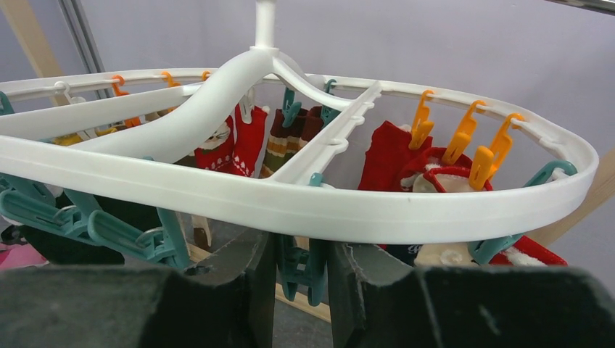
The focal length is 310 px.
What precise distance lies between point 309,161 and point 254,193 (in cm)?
4.1

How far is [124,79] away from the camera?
31.8cm

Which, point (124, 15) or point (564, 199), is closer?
point (564, 199)

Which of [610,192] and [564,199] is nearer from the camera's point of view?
[564,199]

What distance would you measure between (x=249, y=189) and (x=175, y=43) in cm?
64.4

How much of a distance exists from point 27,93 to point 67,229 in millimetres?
166

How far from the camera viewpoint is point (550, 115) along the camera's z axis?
1.356ft

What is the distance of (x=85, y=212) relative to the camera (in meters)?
0.146

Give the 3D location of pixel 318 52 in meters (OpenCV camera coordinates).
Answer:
(0.020, -0.201, 0.512)

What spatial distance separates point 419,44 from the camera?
440 millimetres

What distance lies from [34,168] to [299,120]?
0.343 meters

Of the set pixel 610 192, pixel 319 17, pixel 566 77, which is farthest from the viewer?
pixel 319 17

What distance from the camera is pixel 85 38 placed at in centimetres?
72.4

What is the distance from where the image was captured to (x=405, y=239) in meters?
0.097

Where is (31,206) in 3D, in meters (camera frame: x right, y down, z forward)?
(-0.133, 0.015, 0.151)

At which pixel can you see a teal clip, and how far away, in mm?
(317, 272), 120 mm

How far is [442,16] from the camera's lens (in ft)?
1.340

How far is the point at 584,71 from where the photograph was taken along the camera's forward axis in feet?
1.226
